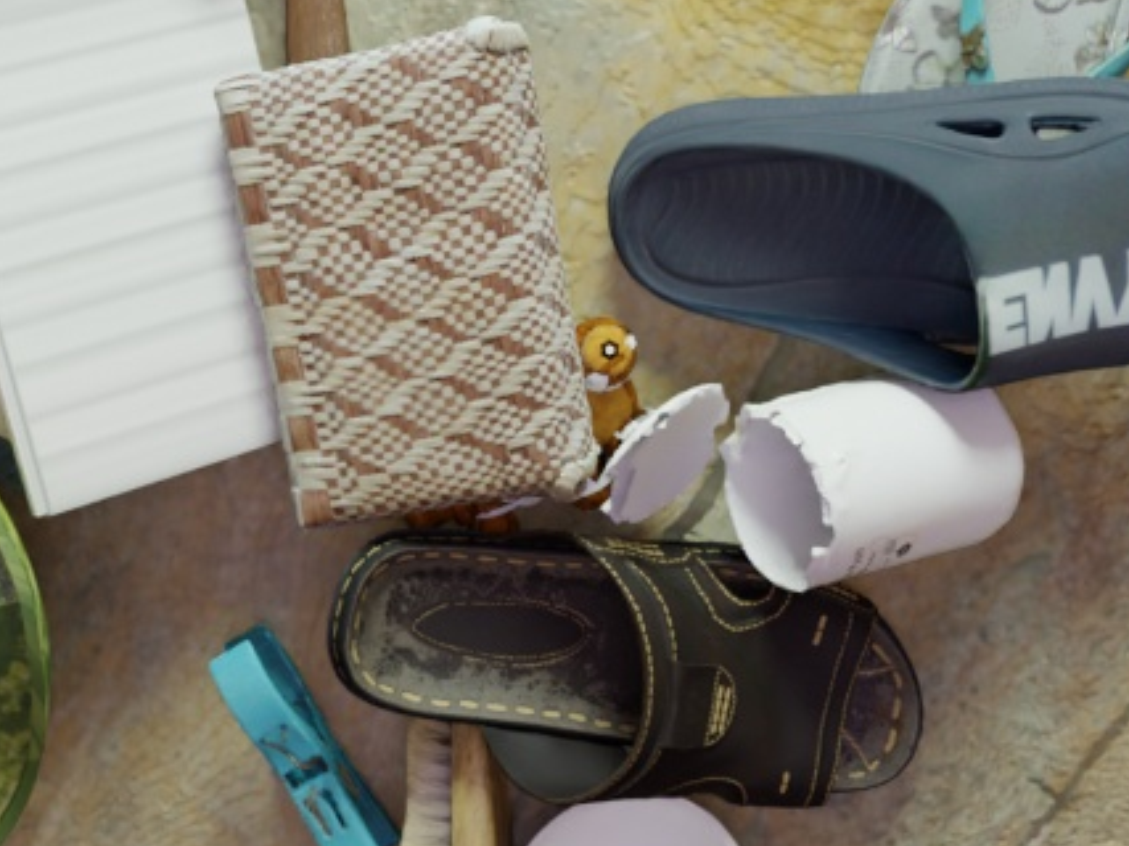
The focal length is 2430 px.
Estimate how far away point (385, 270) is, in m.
0.93
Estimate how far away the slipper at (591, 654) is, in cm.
99.9
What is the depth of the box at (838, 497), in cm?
96.8
